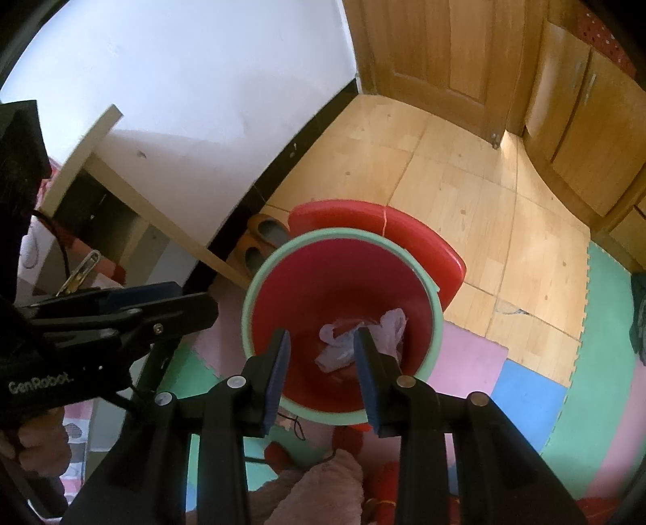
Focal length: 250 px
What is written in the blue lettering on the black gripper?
The lettering on the gripper is white rather than blue, and it appears to read "genrobotics" or similar.

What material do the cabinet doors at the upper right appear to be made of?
The cabinet doors appear to be made of wood.

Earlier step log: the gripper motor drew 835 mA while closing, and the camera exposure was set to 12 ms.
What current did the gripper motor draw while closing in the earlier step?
835 mA

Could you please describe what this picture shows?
The picture shows a view from above of a black gripper held over a round container with some crumpled plastic inside, standing on a floor with colourful mats, near wooden doors and a white wall.

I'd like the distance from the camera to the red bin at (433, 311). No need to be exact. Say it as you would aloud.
twenty-five centimetres

